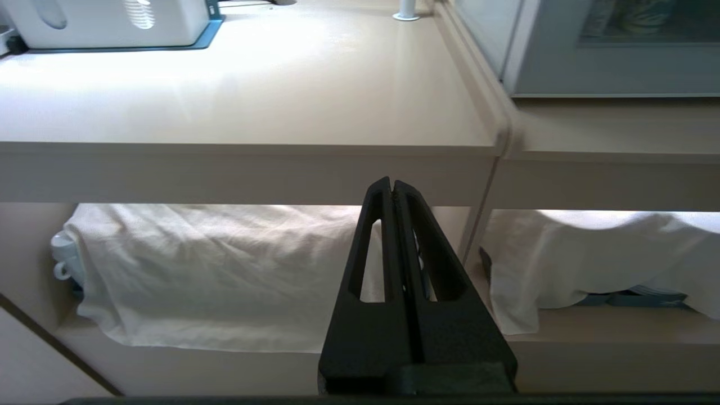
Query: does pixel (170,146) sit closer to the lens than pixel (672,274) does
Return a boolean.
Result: true
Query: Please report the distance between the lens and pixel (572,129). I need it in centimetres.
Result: 45.8
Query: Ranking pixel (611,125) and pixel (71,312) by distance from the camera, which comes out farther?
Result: pixel (71,312)
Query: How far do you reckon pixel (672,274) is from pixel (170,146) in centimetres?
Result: 94.0
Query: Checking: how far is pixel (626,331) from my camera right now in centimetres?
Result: 80.1
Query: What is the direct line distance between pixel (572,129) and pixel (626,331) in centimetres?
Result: 59.6
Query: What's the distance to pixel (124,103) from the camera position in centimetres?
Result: 49.4
